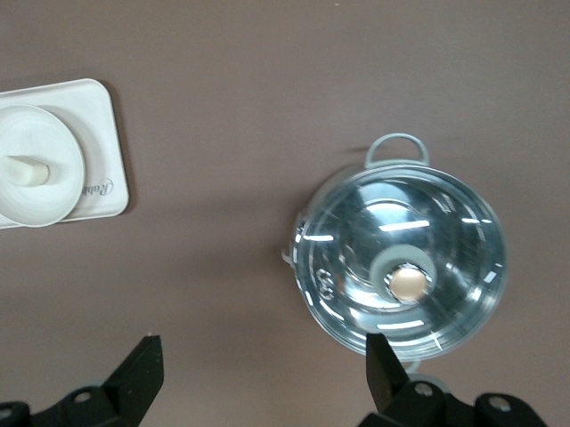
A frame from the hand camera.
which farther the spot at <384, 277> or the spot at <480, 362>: The spot at <480, 362>.
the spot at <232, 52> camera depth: 516 mm.
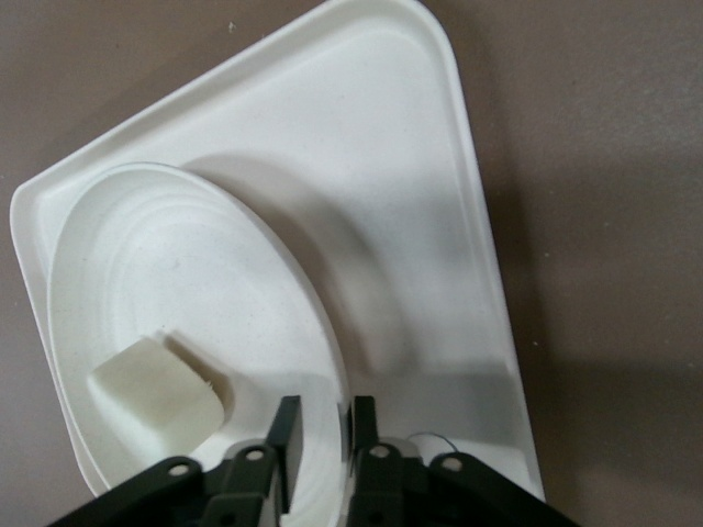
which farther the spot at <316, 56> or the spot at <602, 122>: The spot at <316, 56>.
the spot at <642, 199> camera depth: 120 mm.
